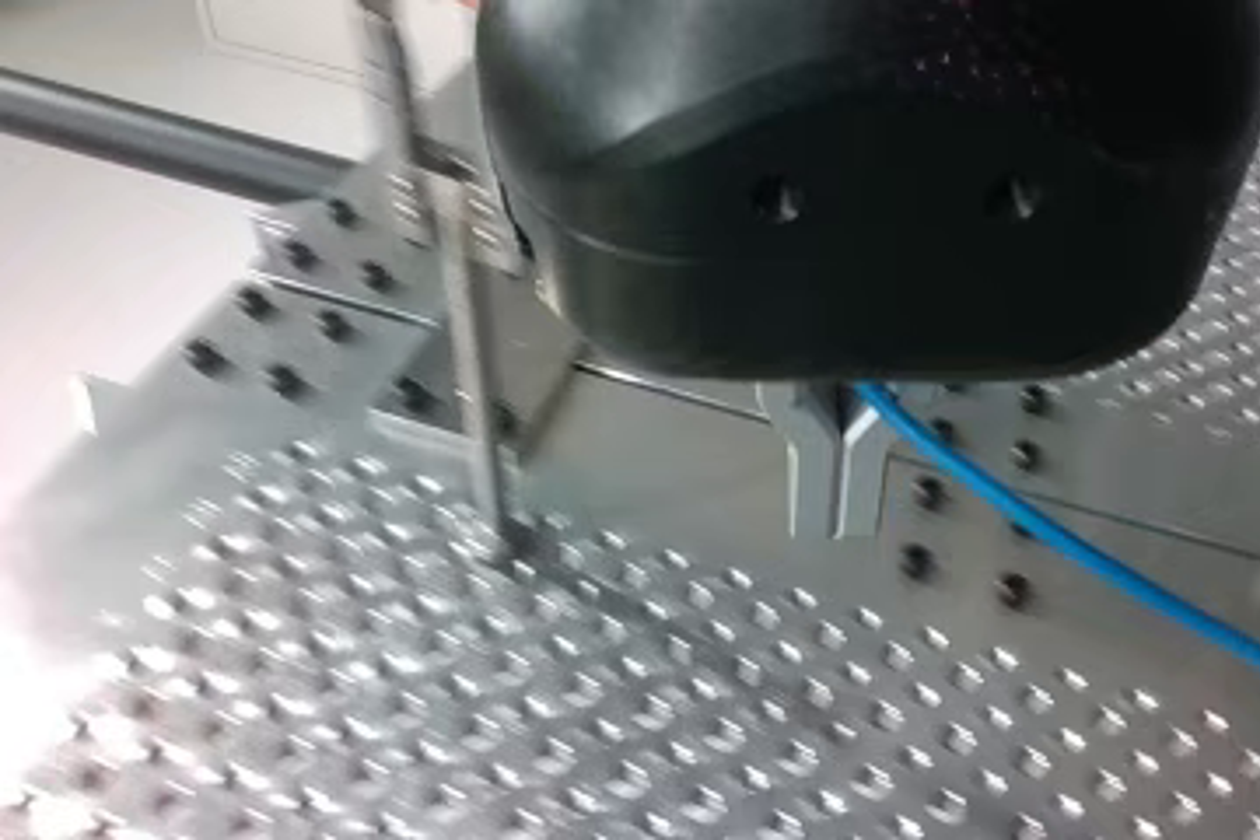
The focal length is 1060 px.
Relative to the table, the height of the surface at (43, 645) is 0 cm.
